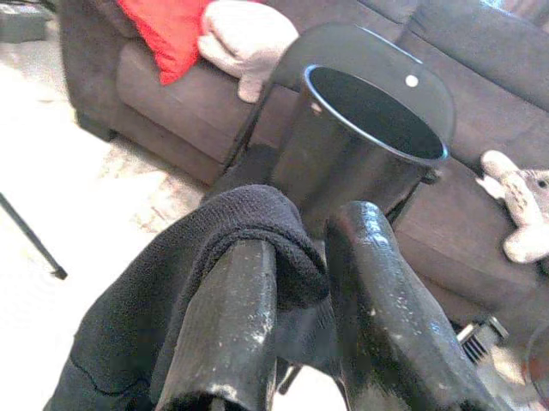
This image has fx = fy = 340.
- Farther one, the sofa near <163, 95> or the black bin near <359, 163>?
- The sofa
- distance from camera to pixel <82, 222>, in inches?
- 36.9 inches
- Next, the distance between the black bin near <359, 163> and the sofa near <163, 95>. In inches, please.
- 25.2 inches
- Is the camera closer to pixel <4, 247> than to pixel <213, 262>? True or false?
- False
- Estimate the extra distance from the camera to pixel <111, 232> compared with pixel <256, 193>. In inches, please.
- 33.9 inches
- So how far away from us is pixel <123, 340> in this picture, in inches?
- 5.2 inches
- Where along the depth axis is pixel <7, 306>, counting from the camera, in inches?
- 29.2 inches
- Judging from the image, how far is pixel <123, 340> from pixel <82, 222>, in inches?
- 36.9 inches
